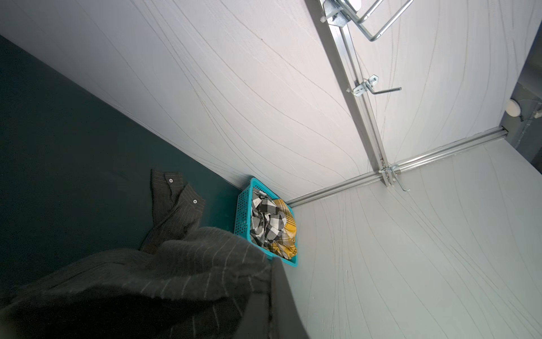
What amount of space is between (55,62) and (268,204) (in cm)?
70.1

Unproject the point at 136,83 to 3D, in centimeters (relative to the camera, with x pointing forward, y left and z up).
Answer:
(47.7, 33.2, 19.3)

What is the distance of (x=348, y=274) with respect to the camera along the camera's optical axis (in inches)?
28.14

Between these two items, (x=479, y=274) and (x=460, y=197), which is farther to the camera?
(x=460, y=197)

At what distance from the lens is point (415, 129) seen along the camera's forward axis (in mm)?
616

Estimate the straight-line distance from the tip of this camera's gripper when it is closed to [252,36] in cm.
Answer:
43.3

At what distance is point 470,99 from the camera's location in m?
0.529

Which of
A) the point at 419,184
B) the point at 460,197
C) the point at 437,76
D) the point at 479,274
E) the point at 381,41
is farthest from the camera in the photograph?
the point at 419,184

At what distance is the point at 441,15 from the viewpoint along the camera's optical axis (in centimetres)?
37.5

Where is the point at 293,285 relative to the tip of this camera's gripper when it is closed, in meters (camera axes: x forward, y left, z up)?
(0.707, -0.106, -0.420)

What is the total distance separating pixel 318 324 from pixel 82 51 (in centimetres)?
101.5

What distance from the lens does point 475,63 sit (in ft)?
1.472

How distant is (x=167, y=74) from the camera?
0.461 metres

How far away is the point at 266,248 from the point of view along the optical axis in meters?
0.734

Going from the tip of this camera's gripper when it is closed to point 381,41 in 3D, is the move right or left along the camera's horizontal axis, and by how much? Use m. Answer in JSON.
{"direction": "right", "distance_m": 0.245}

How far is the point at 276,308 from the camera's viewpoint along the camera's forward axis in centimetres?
6.7

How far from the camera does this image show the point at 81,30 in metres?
0.390

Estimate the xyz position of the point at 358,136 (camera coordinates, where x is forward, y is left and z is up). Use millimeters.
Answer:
(634, -300, 91)

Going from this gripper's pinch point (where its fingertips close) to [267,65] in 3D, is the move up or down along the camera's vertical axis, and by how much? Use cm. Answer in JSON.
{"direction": "up", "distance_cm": 27.1}

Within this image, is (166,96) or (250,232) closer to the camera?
(166,96)

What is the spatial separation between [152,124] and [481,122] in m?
1.023

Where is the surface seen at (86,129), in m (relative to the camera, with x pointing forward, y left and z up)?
(0.447, 0.429, 0.081)

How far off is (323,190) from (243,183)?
378mm

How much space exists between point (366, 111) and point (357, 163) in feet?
0.879

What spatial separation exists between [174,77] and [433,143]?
0.852 metres

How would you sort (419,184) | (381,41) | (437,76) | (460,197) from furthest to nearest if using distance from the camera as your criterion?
(419,184) > (460,197) > (437,76) > (381,41)
